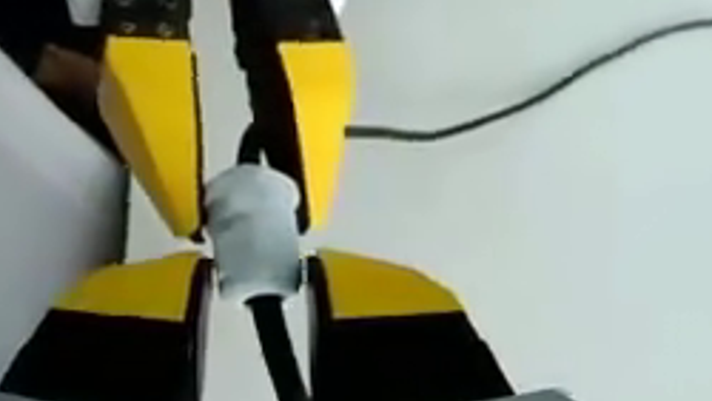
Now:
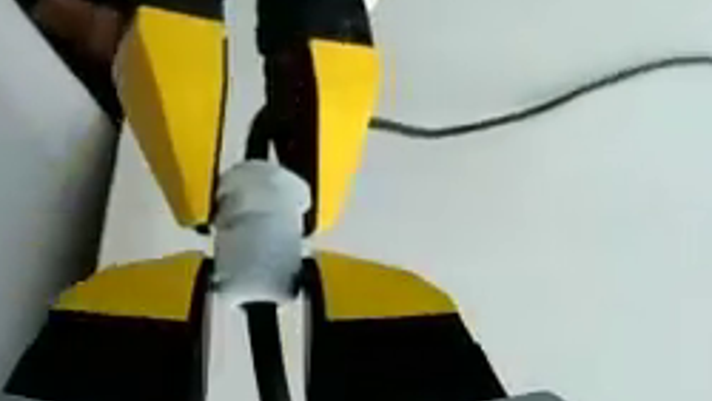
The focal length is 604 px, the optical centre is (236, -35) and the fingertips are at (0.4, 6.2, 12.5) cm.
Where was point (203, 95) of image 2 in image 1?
[179, 110]
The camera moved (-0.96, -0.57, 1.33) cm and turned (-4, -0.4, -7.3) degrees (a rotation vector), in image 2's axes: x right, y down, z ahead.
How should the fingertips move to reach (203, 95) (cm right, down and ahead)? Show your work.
Match in image 1: (179, 110)
Lens distortion: small
Without the rotation = (179, 110) rotated by (4, 0.4, 7.3) degrees = (169, 58)
Shift in y = 58 - 95 = -37 px
Pixels from centre = 58 - (-35) = 93 px
Depth = (focal length * move down - pixels from centre * move ahead) / shift = (604 * (-0.57) - 93 * 1.33) / (-37) = (-344.28 - 123.69) / (-37) = -467.97 / (-37) = 12.6 cm
Right of the camera = (x - centre x) * depth / focal length = (203 - 236) * 12.6 / 604 = -0.7 cm
Down from the camera = (y - centre y) * depth / focal length = (95 - (-35)) * 12.6 / 604 = 2.7 cm
From the fingertips = (right, down, depth) - fingertips = (-0.7, 2.7, 12.6) - (0.4, 6.2, 12.5) = (-1.1, -3.5, 0.1) cm
If I closed now, would that point be between the fingertips? no
